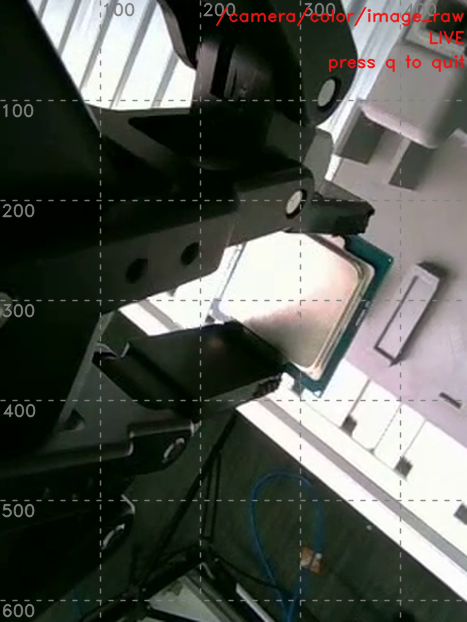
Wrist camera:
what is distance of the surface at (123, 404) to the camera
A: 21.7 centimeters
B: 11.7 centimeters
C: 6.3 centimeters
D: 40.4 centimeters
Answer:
B
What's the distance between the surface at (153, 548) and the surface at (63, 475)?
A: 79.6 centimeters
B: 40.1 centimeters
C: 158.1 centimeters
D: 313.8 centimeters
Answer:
C
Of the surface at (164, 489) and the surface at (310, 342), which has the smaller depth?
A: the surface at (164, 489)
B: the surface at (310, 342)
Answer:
B
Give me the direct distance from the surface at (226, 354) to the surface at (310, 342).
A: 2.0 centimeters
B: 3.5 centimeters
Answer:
A
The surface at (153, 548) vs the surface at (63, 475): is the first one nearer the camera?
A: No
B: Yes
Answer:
A
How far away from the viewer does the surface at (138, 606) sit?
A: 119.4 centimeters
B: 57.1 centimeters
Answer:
A
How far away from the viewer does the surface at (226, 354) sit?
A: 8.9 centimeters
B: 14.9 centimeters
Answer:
B
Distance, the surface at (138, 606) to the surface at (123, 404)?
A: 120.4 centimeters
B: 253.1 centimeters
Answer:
A
